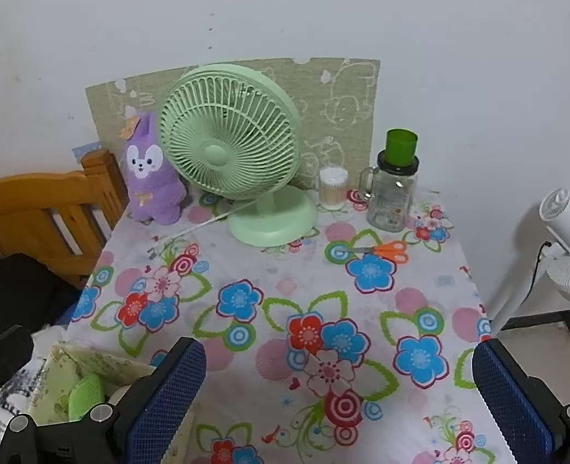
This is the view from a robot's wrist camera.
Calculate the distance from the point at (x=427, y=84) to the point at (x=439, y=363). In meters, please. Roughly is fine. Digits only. 0.49
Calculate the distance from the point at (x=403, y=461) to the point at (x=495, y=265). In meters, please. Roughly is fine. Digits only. 0.76
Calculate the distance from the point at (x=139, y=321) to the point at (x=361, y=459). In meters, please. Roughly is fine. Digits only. 0.39
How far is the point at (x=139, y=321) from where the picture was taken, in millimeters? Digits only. 505
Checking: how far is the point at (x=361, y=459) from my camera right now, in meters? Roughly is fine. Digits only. 0.33
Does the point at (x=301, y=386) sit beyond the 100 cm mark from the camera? No.
